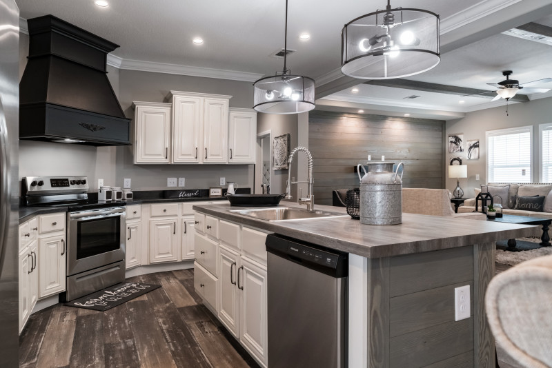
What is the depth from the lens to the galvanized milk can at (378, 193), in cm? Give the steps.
Edges: (381, 161), (380, 225)
True size across the line of sight ≈ 31.3 cm
Size in the image = sqrt((381 - 380)^2 + (225 - 161)^2) = 64 px
Focal length ≈ 350 px
Distance from the camera = focal length * true size / size in the image = 350 * 31.3 / 64 = 171.2 cm
